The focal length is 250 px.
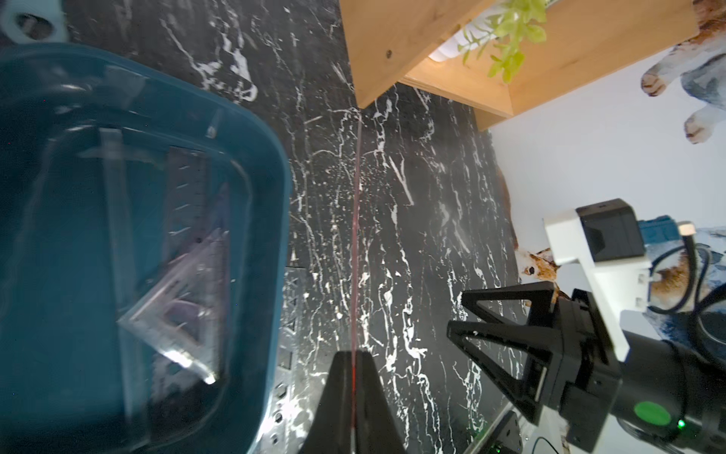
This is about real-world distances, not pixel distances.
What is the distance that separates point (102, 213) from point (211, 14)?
8.07 inches

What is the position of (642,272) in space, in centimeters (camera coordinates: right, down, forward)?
(19.4, 3.2, 17.0)

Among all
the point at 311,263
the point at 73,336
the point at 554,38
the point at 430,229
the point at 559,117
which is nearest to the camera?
the point at 73,336

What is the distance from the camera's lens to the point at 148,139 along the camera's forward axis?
0.672ft

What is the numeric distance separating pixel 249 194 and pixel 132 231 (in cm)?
9.1

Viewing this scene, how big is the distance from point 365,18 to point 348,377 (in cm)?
38.2

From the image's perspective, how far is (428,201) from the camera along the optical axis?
1.402ft

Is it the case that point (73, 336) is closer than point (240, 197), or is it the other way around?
point (73, 336)

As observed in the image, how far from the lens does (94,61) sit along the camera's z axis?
0.482 ft

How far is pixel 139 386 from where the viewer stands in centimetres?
18.2

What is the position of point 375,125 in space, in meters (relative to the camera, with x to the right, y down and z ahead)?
(0.031, -0.134, 0.374)

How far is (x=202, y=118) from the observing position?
19.9cm

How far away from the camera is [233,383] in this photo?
8.20 inches

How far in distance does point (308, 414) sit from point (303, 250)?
0.155 metres

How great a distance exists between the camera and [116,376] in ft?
0.580

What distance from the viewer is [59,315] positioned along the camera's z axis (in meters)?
0.165

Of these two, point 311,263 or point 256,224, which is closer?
point 256,224

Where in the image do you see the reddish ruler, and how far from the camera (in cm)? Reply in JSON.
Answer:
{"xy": [354, 235], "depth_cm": 31.5}

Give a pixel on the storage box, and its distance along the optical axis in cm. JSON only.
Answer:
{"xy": [275, 197], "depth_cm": 21.5}
